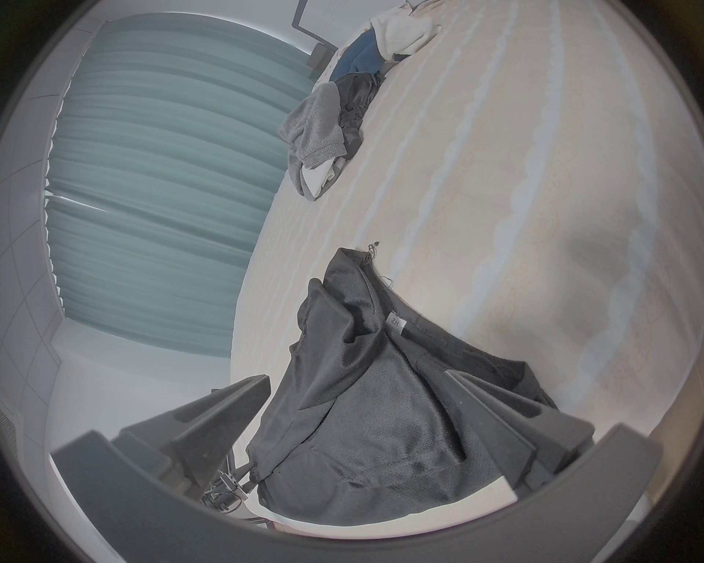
3D dist the surface at 363,357 to the surface at 282,198 (cm) = 90.3
range the surface at 441,402 to the surface at 285,165 (cm) = 165.8
distance between the surface at 378,171 and the surface at 263,391 (cm) = 25.7
distance to the surface at 282,198 minus distance to the surface at 378,171 (cm) = 60.9
farther from lens, the surface at 363,357 or the surface at 285,165 = surface at 285,165
range to the surface at 263,391 (cm) = 8.1
